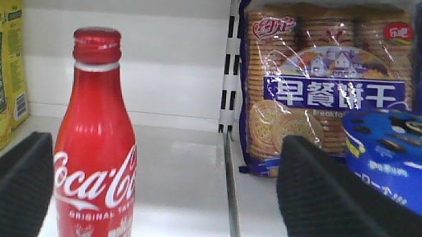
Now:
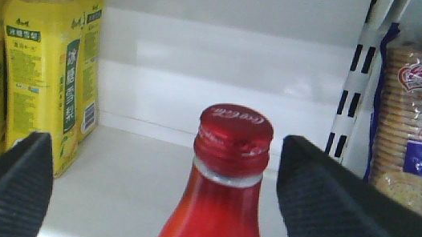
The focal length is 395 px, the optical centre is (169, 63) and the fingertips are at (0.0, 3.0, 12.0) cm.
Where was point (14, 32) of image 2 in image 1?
out of view
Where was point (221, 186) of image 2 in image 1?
[92, 73]
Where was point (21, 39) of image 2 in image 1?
out of view
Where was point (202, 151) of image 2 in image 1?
[78, 54]
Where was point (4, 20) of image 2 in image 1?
out of view
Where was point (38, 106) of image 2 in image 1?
out of view
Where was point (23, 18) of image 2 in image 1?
out of view
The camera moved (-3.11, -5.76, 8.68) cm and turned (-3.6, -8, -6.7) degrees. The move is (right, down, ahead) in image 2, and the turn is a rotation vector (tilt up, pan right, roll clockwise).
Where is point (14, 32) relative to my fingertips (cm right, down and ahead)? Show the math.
Same point in image 1: out of view, so can't triangulate
Estimated depth ≈ 33.6 cm
Right of the camera = (x − centre x) × depth / focal length = (14 − 169) × 33.6 / 395 = -13.2 cm
Down from the camera = (y − centre y) × depth / focal length = (32 − 63) × 33.6 / 395 = -2.6 cm
Offset = (right, down, depth) − fingertips = (-13.2, -2.6, 33.6) − (0.0, 3.0, 12.0) = (-13.2, -5.6, 21.6) cm
Between the fingers? no
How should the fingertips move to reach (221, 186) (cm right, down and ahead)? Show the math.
Same point in image 1: (92, 73)
Lens distortion: small
With the camera's turn undone = (92, 73) rotated by (3.6, 8, 6.7) degrees = (149, 43)
Shift in y = 43 − 186 = -143 px
Pixels from centre = 43 − 63 = -20 px
Depth = (focal length × move down − pixels from centre × move ahead) / shift = (395 × (-5.76) − (-20) × 8.68) / (-143) = (-2275.2 − (-173.6)) / (-143) = -2101.6 / (-143) = 14.7 cm
Right of the camera = (x − centre x) × depth / focal length = (221 − 169) × 14.7 / 395 = 1.9 cm
Down from the camera = (y − centre y) × depth / focal length = (186 − 63) × 14.7 / 395 = 4.6 cm
Offset = (right, down, depth) − fingertips = (1.9, 4.6, 14.7) − (0.0, 3.0, 12.0) = (1.9, 1.6, 2.7) cm
Between the fingers? no
